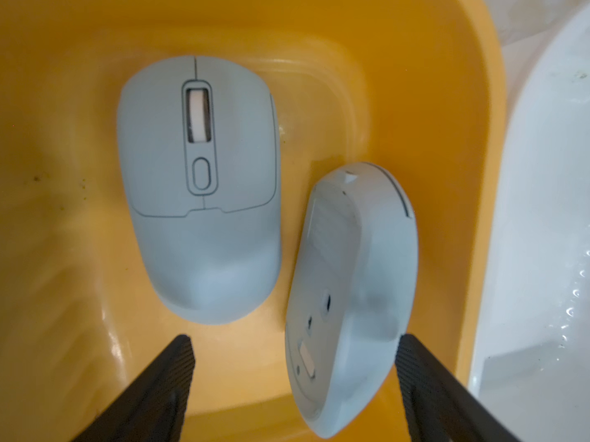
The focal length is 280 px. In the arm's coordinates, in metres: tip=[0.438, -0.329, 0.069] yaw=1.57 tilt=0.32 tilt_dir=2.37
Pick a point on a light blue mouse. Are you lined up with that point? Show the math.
Light blue mouse: at (351, 296)
Going straight down, the gripper lands at: (274, 271)
Error right in the image ≈ 0.019 m
Error up in the image ≈ 0.017 m (measured parallel to the ground, though from here the point appears below the landing spot)
Image right, in the arm's axes = (cos(yaw), sin(yaw)) = (cos(1.57), sin(1.57)) = (0.001, 1.000)
Image up, in the arm's axes = (-sin(yaw), cos(yaw)) = (-1.000, 0.001)
Move = error right · image right + error up · image up = 0.019 · (0.001, 1.000) + 0.017 · (-1.000, 0.001) = (-0.017, 0.019) m
Target = tip + move = (0.438, -0.329) + (-0.017, 0.019) = (0.421, -0.310) m
Length of the move = √((-0.017)² + 0.019²) = 0.025 m
Lined up (within 0.02 m)? 0.025 ≥ 0.02, so no
